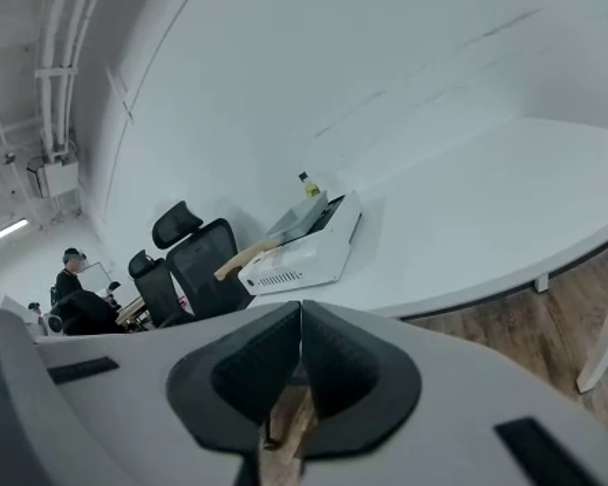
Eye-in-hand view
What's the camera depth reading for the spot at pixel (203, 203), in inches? ~52.8 in.
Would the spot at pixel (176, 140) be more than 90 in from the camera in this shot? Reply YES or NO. NO.
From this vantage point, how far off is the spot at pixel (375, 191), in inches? ~29.4 in.
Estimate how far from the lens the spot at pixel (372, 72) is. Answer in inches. ~22.4 in.
